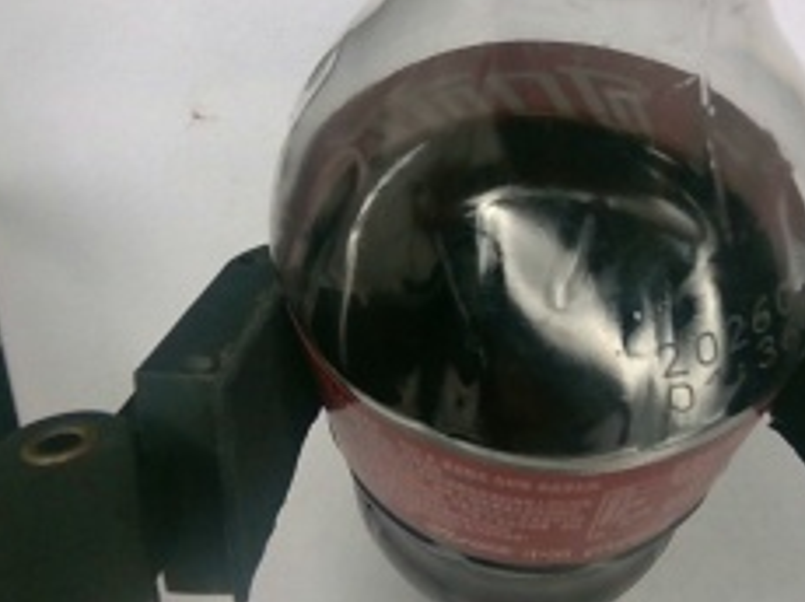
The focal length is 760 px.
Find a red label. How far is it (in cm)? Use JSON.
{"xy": [519, 516], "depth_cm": 8.0}
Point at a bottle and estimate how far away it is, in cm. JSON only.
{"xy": [558, 204], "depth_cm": 6.7}
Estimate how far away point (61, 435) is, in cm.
6.9
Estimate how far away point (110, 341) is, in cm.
22.4
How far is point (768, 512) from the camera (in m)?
0.181
